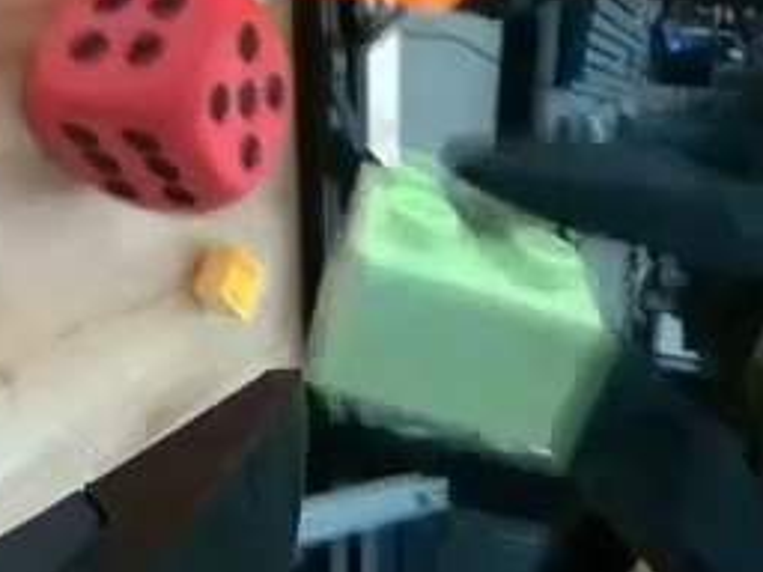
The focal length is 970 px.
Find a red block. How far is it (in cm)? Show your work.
Location: (165, 67)
Endpoints: (28, 89), (290, 89)
Span in pixels = 290 - 28 = 262 px
Physical span: about 10.8 cm
Distance from the camera = focal length * physical span / span in pixels = 970 * 10.8 / 262 = 40.0 cm
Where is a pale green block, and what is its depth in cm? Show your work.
Location: (463, 341)
Endpoints: (328, 269), (608, 372)
Span in pixels = sqrt((608 - 328)^2 + (372 - 269)^2) = 298 px
Physical span: about 3.6 cm
Distance from the camera = focal length * physical span / span in pixels = 970 * 3.6 / 298 = 11.7 cm
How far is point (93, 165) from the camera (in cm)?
40.3
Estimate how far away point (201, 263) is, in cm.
53.4
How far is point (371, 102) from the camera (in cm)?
71.1
